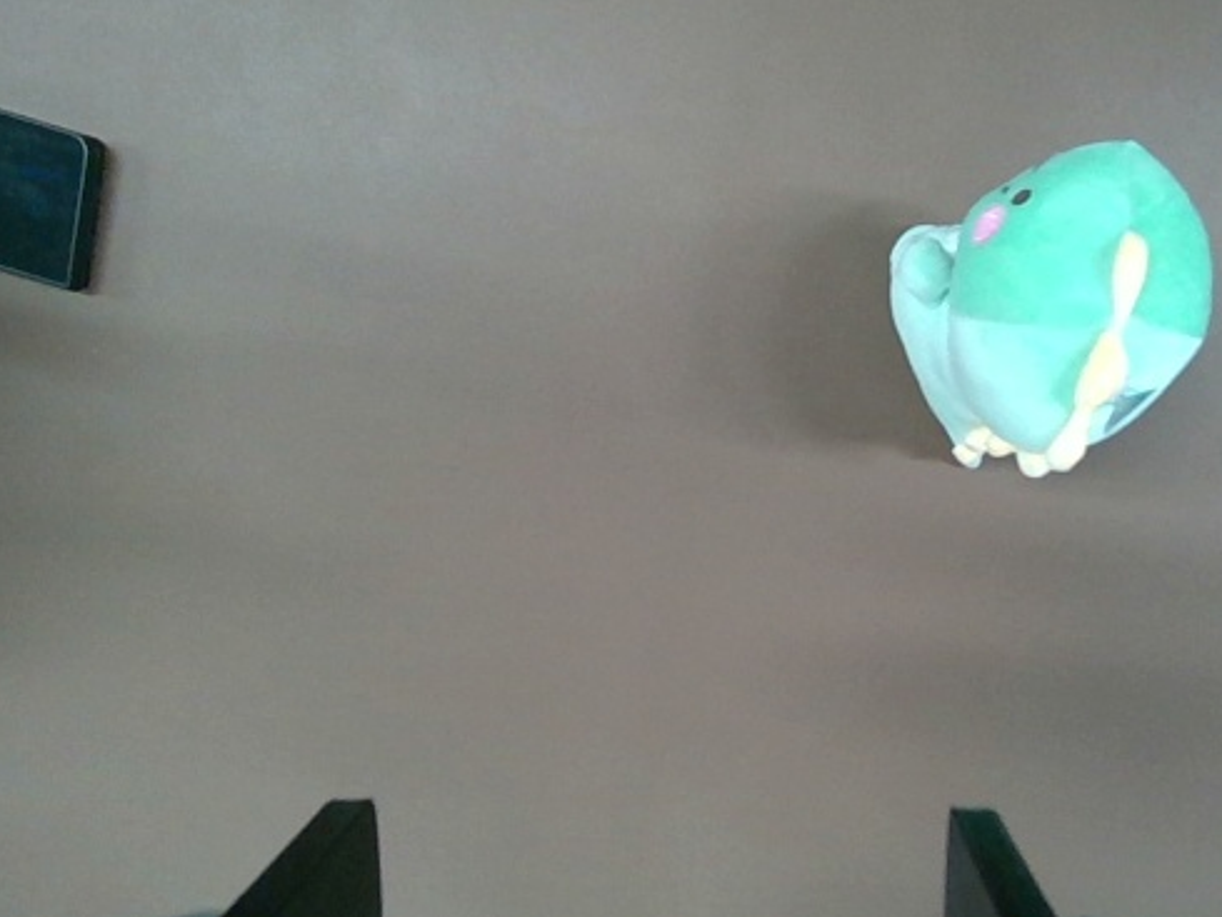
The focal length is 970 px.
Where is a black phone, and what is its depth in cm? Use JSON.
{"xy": [23, 191], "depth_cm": 52.8}
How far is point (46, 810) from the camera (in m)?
0.614
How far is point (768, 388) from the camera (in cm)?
55.5
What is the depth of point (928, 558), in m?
0.575
